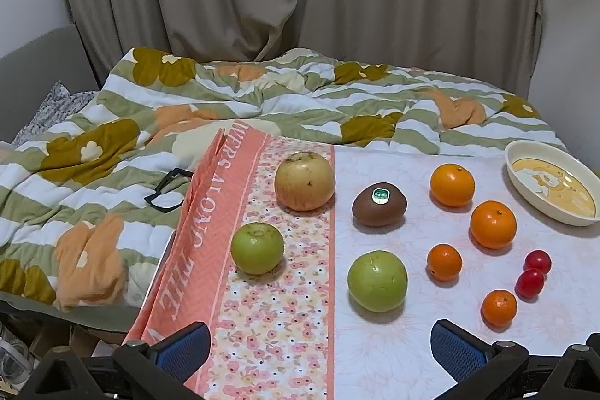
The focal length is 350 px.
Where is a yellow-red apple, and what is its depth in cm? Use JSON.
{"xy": [304, 179], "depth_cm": 38.5}
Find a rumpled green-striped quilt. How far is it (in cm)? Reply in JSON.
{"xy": [229, 109], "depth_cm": 97.0}
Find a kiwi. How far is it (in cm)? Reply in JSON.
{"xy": [379, 203], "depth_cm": 37.7}
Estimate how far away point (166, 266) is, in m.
0.31
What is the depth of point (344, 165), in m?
0.49
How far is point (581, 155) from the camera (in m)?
1.01
